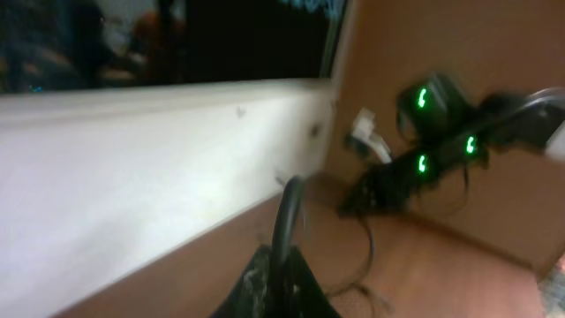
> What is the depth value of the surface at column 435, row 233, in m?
0.977 m
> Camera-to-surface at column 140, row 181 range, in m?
0.564 m
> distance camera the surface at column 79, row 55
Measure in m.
0.461 m
